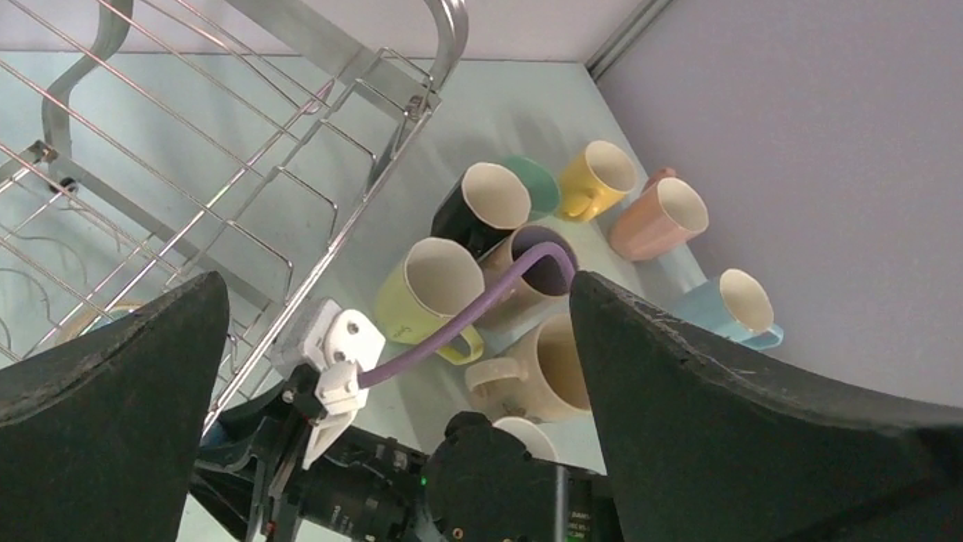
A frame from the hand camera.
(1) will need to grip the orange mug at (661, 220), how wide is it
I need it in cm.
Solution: 7.5cm.
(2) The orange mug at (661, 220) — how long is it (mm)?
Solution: 125mm.
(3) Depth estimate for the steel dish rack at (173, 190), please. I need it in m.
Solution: 0.615m.
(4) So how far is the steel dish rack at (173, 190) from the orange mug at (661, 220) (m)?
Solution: 0.577m.
